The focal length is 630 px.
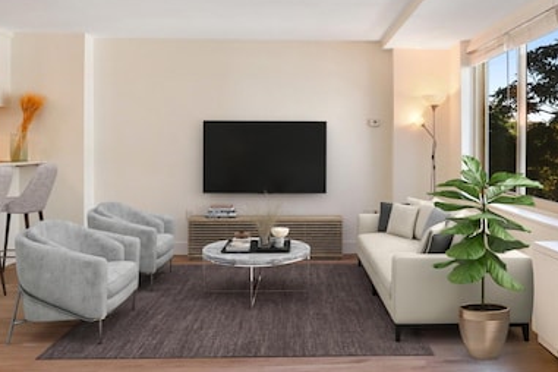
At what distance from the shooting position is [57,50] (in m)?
7.43

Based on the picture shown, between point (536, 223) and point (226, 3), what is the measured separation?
3262mm

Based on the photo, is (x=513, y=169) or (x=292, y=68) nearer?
(x=513, y=169)

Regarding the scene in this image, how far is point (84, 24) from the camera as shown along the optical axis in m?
6.83

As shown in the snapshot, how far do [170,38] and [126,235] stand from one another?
283 centimetres

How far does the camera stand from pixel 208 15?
20.2 feet

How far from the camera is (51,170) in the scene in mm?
6372

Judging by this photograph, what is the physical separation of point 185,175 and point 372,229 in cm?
249

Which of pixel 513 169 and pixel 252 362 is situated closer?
pixel 252 362

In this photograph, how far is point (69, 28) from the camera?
7118 millimetres

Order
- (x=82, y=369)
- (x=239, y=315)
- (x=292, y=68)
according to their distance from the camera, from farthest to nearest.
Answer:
(x=292, y=68), (x=239, y=315), (x=82, y=369)

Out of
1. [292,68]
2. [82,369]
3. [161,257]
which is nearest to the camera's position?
[82,369]

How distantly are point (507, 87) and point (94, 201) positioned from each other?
4.93 meters

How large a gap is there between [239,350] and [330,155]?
3.90 m

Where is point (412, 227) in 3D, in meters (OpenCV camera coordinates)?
(1.27, 0.39, 5.89)

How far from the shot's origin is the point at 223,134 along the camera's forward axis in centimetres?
758

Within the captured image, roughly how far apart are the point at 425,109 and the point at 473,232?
146 inches

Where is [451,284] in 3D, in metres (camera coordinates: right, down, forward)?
(1.15, 0.66, 4.15)

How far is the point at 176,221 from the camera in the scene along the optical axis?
7.75 meters

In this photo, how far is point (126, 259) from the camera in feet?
17.0

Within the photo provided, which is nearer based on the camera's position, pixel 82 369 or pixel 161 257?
pixel 82 369

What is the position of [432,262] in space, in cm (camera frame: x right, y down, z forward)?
(103, 51, 415)

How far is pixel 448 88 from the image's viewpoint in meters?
7.21
